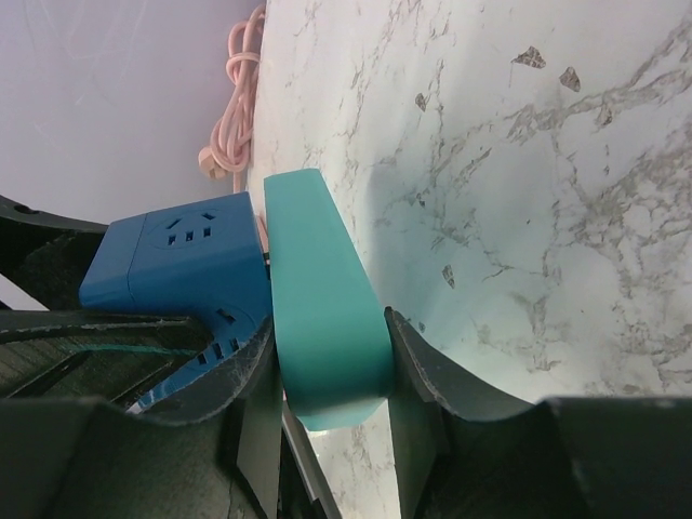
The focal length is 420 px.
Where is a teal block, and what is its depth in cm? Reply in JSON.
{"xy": [330, 327], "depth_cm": 11.4}
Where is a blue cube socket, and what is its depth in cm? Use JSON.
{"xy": [186, 260], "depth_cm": 13.8}
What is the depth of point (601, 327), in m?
0.130
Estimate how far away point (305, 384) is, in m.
0.112
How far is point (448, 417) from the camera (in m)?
0.061
